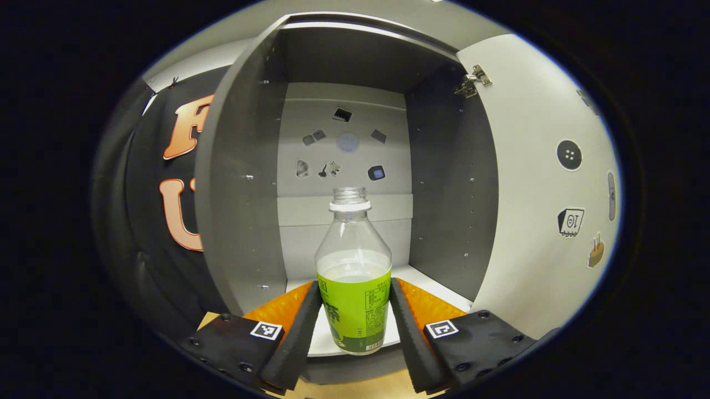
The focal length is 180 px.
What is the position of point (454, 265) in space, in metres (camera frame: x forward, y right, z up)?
(0.323, 0.220, -0.160)

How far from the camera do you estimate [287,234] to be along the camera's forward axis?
15.74 inches

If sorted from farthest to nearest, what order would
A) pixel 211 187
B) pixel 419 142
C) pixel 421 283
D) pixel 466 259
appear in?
pixel 419 142 > pixel 421 283 > pixel 466 259 > pixel 211 187

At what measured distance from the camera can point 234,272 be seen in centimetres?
12.8

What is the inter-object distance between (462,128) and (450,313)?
0.375 meters

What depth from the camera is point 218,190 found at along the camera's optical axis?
118 mm

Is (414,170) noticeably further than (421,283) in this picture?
Yes

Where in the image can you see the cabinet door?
[532, 182]

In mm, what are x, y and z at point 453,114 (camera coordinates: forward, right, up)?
(309, 224, 223)

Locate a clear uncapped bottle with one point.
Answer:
(354, 276)

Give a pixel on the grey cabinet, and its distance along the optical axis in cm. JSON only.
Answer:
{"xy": [247, 182], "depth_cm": 19.3}

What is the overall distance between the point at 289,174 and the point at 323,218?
14.6 centimetres

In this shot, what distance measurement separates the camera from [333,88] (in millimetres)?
434

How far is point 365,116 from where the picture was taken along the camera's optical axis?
18.17 inches

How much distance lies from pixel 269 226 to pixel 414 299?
28.6 centimetres

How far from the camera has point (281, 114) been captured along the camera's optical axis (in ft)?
1.261

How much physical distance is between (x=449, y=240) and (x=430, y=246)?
68 mm

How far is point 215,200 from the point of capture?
0.112 metres

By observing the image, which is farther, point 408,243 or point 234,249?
point 408,243

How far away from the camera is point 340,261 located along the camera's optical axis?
0.366 feet
